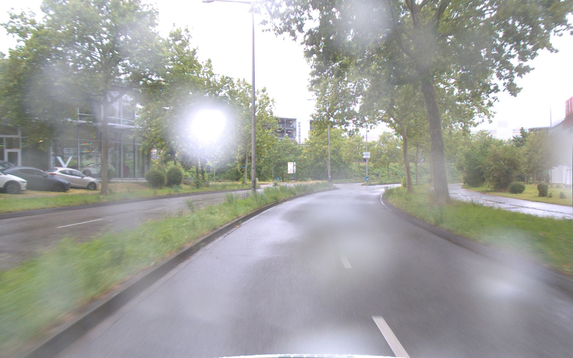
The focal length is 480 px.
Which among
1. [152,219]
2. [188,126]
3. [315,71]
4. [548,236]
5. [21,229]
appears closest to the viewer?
[548,236]

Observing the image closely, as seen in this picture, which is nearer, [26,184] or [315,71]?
[315,71]

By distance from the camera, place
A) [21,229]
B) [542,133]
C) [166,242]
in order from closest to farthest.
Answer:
[166,242] < [21,229] < [542,133]

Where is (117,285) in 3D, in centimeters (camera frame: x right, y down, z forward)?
(-208, 126, 579)

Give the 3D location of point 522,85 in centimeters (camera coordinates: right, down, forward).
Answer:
(883, -329, 1840)

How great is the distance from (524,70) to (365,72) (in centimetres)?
1197

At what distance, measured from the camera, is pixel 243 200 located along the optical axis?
2310 cm

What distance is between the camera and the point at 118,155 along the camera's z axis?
157ft

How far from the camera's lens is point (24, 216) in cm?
1702

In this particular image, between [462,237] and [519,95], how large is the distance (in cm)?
869

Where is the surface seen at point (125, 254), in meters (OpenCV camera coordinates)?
(-2.40, 1.09, 6.97)

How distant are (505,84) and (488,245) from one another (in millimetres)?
9748

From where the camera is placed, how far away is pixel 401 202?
2364 cm

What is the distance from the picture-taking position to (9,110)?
26.1 metres

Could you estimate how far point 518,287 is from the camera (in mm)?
6983

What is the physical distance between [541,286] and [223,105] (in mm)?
34728

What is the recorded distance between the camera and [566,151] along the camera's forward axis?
1702 inches

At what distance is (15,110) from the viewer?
78.7 ft

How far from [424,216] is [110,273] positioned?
12813mm

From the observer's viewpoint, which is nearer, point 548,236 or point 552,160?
point 548,236

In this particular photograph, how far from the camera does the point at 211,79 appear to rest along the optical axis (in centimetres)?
4348

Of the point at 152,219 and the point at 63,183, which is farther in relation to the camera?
the point at 63,183

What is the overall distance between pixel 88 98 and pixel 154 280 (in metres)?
23.2
